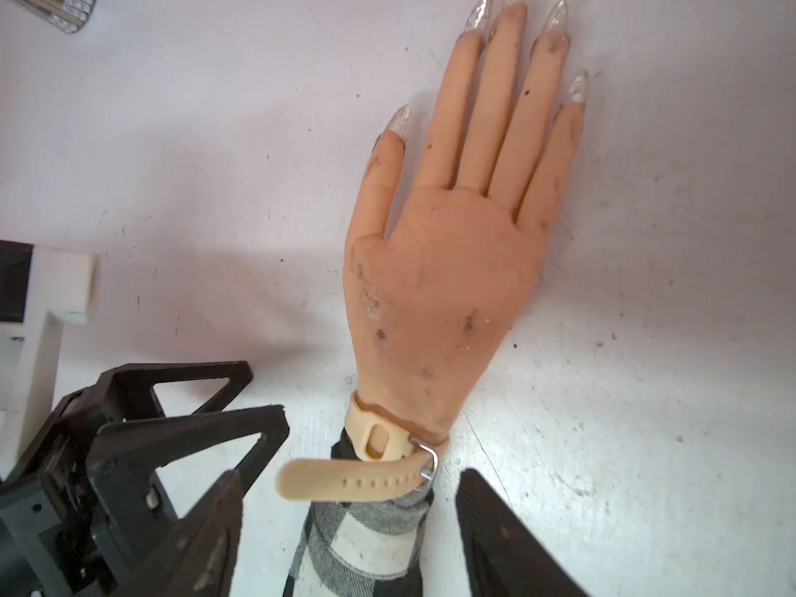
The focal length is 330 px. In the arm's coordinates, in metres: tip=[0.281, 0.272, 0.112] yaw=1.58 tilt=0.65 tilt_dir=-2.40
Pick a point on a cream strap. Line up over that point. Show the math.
Cream strap: at (369, 479)
Where the gripper would land: (425, 417)
Offset right in the picture ~ -0.014 m
Offset up in the picture ~ -0.017 m
Picture right, in the arm's axes = (cos(yaw), sin(yaw)) = (cos(1.58), sin(1.58)) = (-0.009, 1.000)
Picture up, in the arm's axes = (-sin(yaw), cos(yaw)) = (-1.000, -0.009)
Move = offset right * picture right + offset up * picture up = -0.014 * (-0.009, 1.000) + (-0.017) * (-1.000, -0.009) = (0.017, -0.014) m
Target = tip + move = (0.281, 0.272) + (0.017, -0.014) = (0.298, 0.258) m
Length of the move = sqrt(0.017**2 + (-0.014)**2) = 0.022 m
Lined up already (within 0.02 m)? 0.022 >= 0.02, so no
